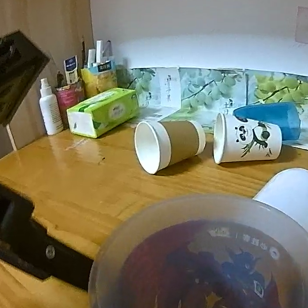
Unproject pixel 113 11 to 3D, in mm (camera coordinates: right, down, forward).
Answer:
(-119, -368, 628)

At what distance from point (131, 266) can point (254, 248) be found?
56mm

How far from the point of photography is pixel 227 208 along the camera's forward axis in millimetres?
122

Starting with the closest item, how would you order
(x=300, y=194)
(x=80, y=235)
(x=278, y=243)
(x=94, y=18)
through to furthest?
(x=278, y=243)
(x=300, y=194)
(x=80, y=235)
(x=94, y=18)

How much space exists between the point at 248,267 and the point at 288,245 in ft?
0.073

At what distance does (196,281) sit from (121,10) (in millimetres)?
663

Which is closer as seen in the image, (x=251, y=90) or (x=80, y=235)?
(x=80, y=235)

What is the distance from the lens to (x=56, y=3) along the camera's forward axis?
577 mm

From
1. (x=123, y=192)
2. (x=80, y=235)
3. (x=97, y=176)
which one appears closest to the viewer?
(x=80, y=235)

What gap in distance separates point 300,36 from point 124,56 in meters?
0.420

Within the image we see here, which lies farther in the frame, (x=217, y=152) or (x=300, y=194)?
(x=217, y=152)

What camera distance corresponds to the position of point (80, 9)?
0.640 metres

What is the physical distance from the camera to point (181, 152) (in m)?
0.367

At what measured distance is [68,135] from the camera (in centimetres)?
58.8

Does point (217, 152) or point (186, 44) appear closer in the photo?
point (217, 152)

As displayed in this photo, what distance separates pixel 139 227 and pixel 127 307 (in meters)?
0.038

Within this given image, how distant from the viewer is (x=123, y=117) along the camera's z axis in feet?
1.877

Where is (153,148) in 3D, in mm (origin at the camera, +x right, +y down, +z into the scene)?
(-1, -8, 363)

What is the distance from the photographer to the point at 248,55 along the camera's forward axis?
0.483m

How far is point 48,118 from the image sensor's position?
1.991 ft

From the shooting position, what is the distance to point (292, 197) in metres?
0.205

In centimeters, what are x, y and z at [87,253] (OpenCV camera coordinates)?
(-7.1, 9.7, 25.9)

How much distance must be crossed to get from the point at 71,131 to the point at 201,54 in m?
0.319
